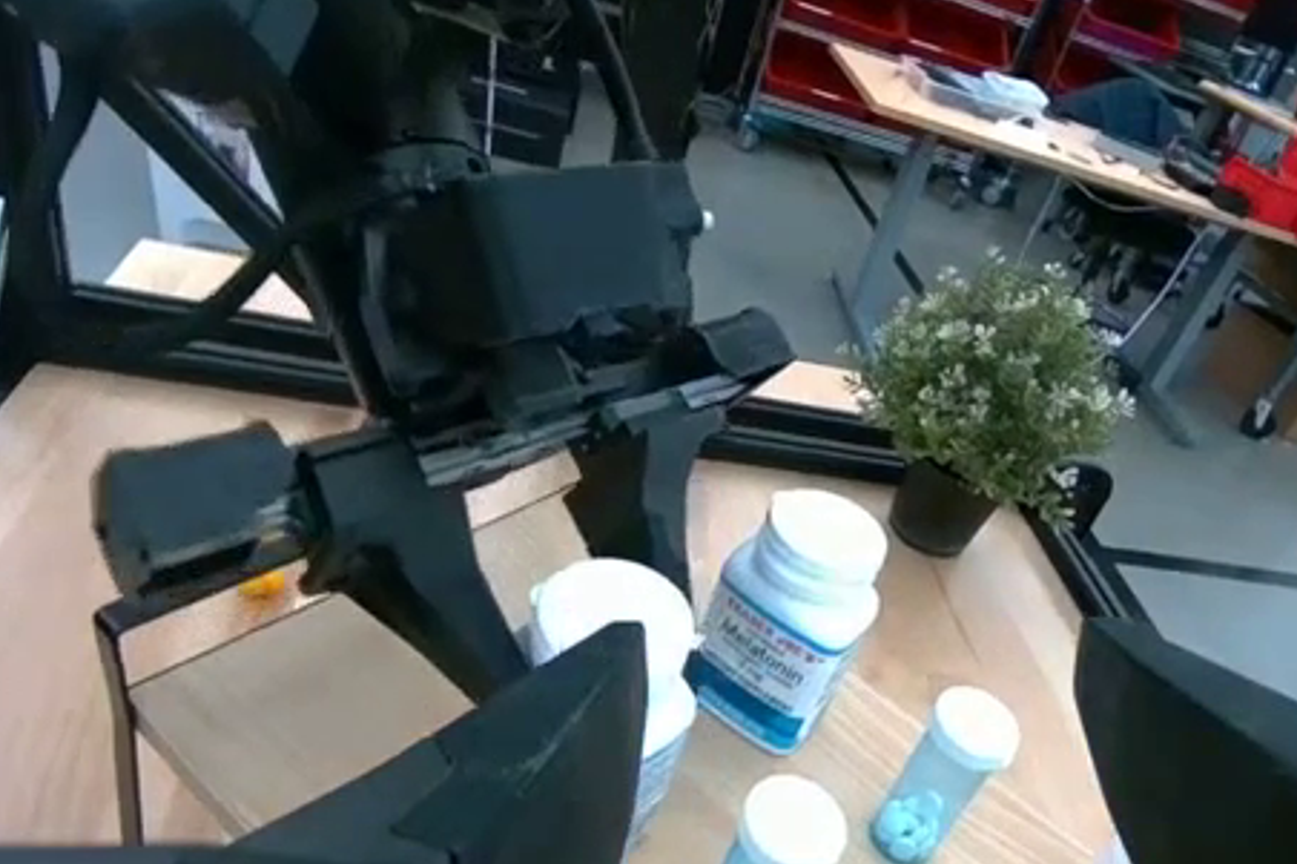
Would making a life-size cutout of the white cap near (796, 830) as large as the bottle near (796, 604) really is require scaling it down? no
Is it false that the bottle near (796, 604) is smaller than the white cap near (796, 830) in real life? yes
